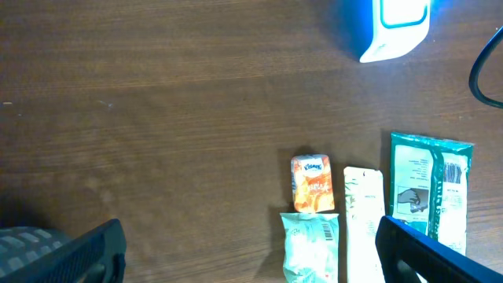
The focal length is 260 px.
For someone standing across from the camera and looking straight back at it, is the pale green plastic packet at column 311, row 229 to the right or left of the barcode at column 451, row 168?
right
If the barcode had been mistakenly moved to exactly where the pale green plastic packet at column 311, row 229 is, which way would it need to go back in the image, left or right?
right
